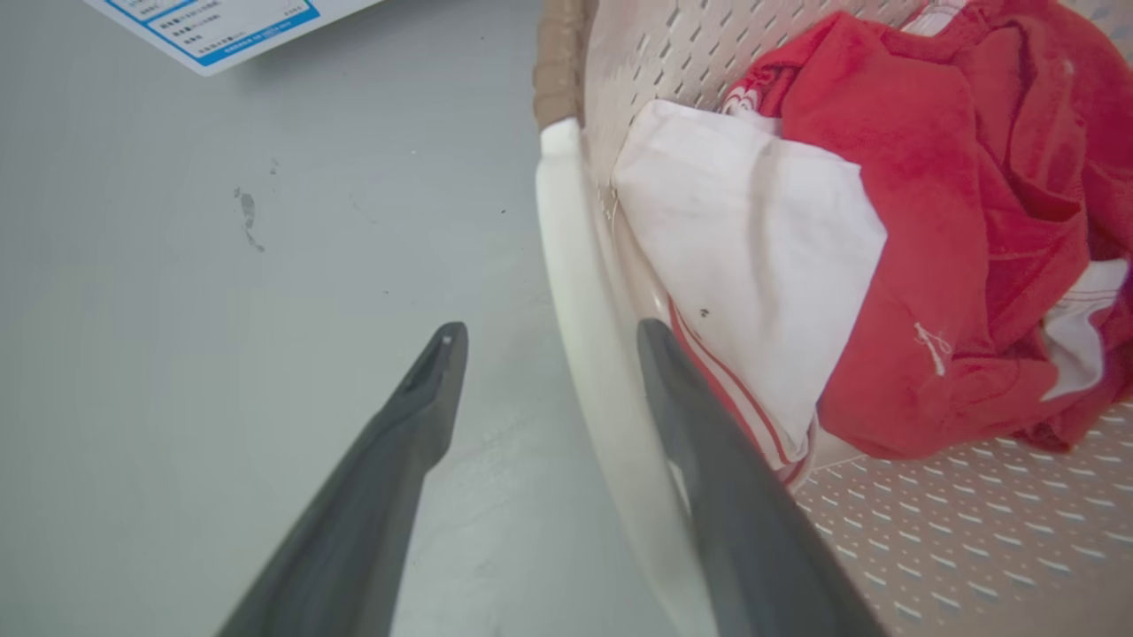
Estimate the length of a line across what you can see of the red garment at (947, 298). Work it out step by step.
Actual size ≈ 18.2 cm
Opposite edges: (933, 37), (955, 443)
Size in the image = √((955 - 933)² + (443 - 37)²) = 407 px
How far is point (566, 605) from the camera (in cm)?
23.4
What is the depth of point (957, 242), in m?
0.169
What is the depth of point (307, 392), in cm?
26.5
